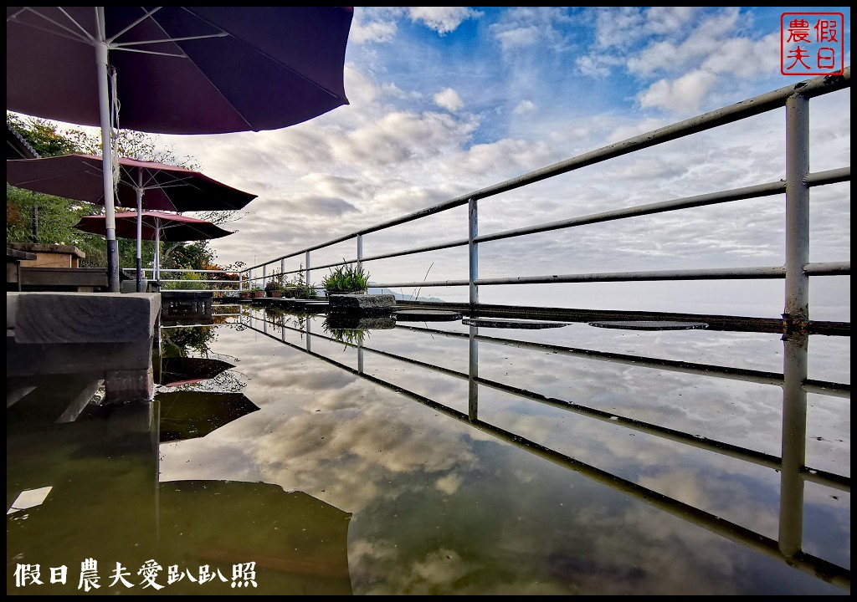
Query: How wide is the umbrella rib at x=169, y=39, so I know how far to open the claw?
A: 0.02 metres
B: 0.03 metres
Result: A
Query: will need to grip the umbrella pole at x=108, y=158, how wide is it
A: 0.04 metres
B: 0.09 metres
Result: A
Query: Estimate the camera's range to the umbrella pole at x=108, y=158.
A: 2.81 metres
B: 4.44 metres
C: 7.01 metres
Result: A
